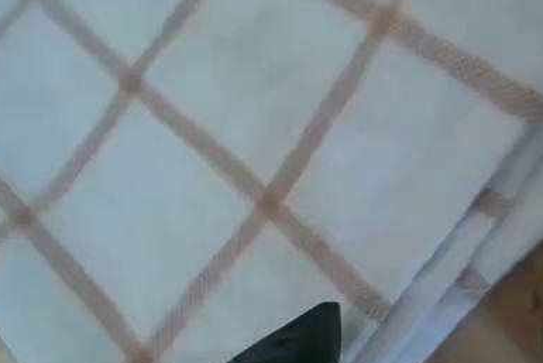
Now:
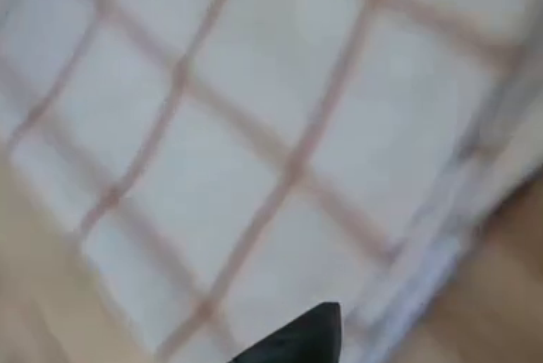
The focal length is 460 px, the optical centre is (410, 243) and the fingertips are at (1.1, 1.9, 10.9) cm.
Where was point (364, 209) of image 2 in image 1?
[355, 263]
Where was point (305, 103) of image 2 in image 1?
[287, 133]
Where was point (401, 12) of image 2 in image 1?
[412, 46]
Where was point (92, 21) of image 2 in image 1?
[14, 9]
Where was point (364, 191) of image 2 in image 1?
[358, 242]
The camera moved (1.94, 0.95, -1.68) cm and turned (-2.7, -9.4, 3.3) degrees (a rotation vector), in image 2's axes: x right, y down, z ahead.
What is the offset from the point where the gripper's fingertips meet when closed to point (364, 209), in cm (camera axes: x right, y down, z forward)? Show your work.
Match in image 1: (355, 263)
Lens distortion: small
Without the rotation = (355, 263) rotated by (2.7, 9.4, -3.3) degrees = (431, 242)
Shift in x = 431 - 364 = 67 px
Pixels from centre = 431 - 410 = 21 px
Depth = (focal length * move right - pixels from centre * move ahead) / shift = (460 * 1.94 - 21 * (-1.68)) / 67 = (892.4 - (-35.28)) / 67 = 927.68 / 67 = 13.8 cm
Right of the camera = (x - centre x) * depth / focal length = (364 - 410) * 13.8 / 460 = -1.4 cm
Down from the camera = (y - centre y) * depth / focal length = (209 - 243) * 13.8 / 460 = -1.0 cm
Offset = (right, down, depth) - fingertips = (-1.4, -1.0, 13.8) - (1.1, 1.9, 10.9) = (-2.5, -2.9, 2.9) cm
Between the fingers? no
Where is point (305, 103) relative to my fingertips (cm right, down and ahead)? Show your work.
Match in image 1: (287, 133)
Lens distortion: small
Without the rotation = (287, 133) rotated by (2.7, 9.4, -3.3) degrees = (358, 119)
Shift in x = 358 - 305 = 53 px
Pixels from centre = 358 - 410 = -52 px
Depth = (focal length * move right - pixels from centre * move ahead) / shift = (460 * 1.94 - (-52) * (-1.68)) / 53 = (892.4 - 87.36) / 53 = 805.04 / 53 = 15.2 cm
Right of the camera = (x - centre x) * depth / focal length = (305 - 410) * 15.2 / 460 = -3.5 cm
Down from the camera = (y - centre y) * depth / focal length = (103 - 243) * 15.2 / 460 = -4.6 cm
Offset = (right, down, depth) - fingertips = (-3.5, -4.6, 15.2) - (1.1, 1.9, 10.9) = (-4.6, -6.5, 4.3) cm
Between the fingers? no
